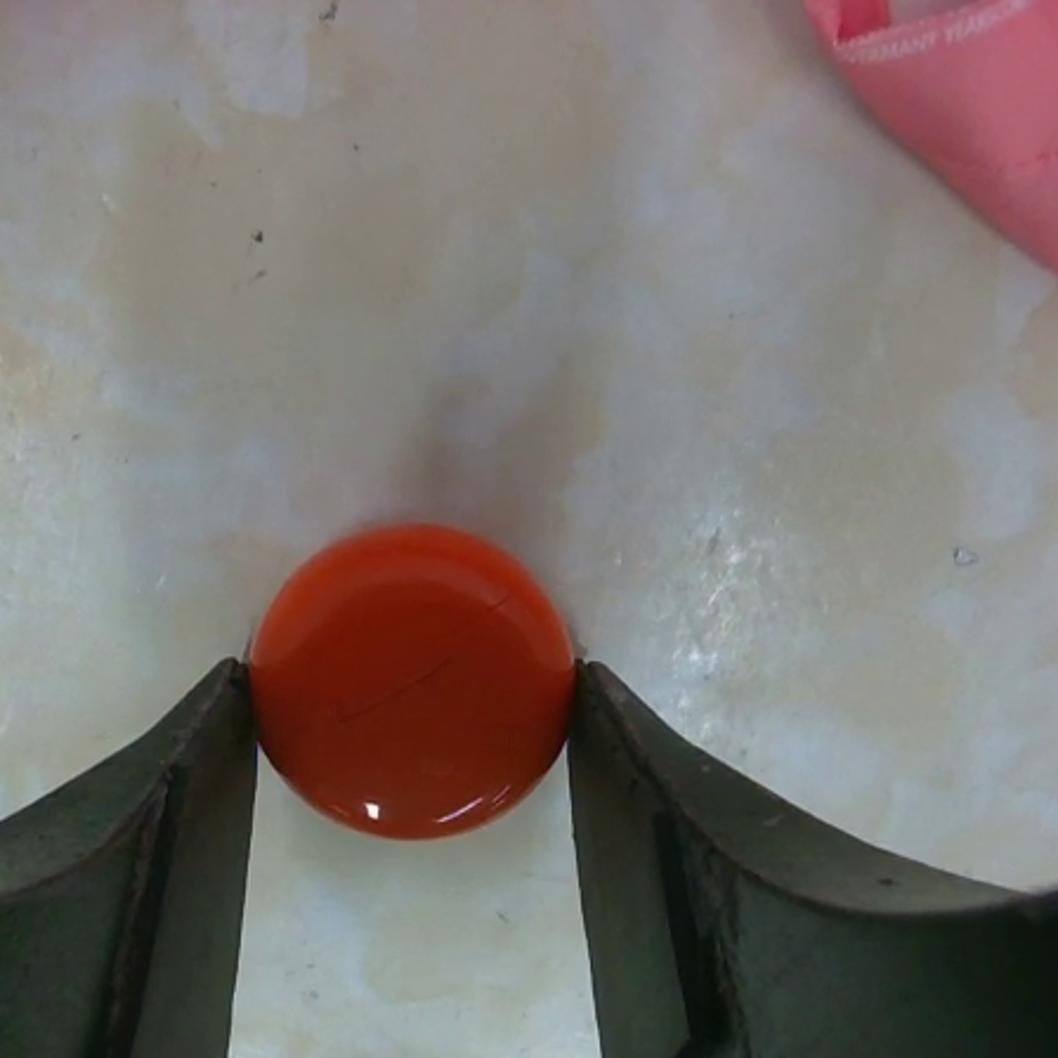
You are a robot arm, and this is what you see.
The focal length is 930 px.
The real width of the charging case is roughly 0.048 m.
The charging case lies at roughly 0.133 m from the camera.
